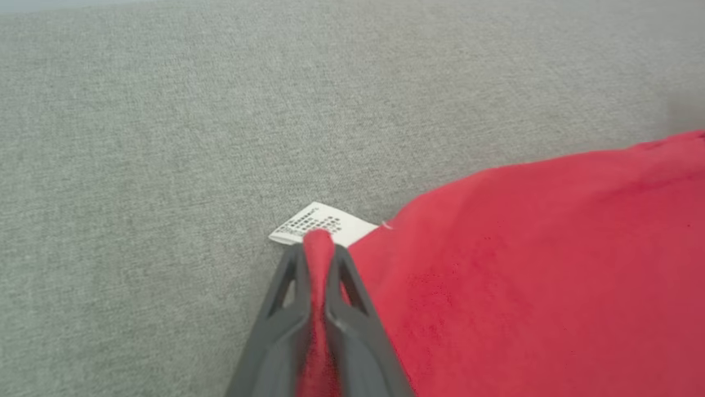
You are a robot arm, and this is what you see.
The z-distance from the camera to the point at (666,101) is 28 cm.
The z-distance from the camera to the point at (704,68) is 34 cm.
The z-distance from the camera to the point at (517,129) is 22 cm.
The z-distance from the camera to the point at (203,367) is 11 cm.
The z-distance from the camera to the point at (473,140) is 21 cm.
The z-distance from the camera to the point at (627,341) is 15 cm.
